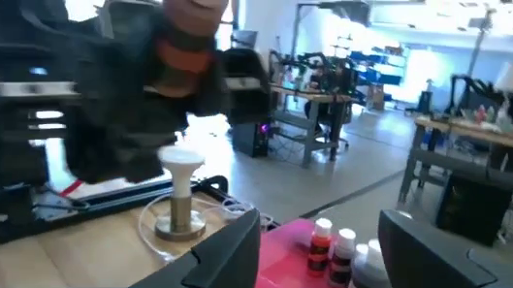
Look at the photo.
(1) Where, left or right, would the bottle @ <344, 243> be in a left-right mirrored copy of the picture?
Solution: left
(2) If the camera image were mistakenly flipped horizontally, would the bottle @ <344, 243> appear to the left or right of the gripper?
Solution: left
